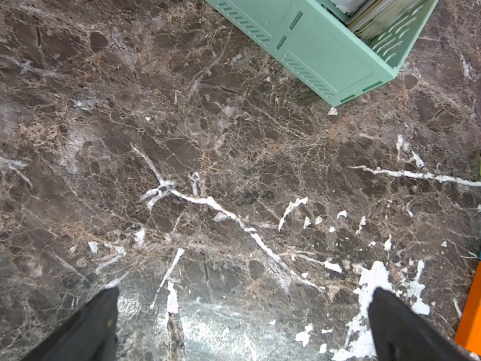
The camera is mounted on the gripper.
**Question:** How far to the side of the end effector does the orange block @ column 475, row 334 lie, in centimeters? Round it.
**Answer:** Close to 25 cm to the right.

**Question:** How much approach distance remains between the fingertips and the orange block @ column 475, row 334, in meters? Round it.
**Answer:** Something like 0.11 m.

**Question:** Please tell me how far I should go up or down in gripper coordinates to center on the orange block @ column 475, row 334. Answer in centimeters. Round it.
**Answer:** The gripper should go 20 cm down.

